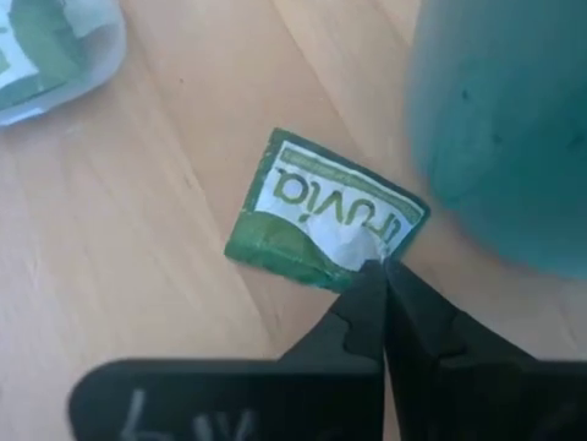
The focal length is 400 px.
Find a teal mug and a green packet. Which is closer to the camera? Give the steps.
Teal mug: at (526, 129), depth: about 6.6 cm
Green packet: at (327, 219), depth: about 11.2 cm
Comparison: 6.6 < 11.2
Closer to the camera: teal mug
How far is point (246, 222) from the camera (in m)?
0.113
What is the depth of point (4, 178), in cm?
11.8
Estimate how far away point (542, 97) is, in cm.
5.9
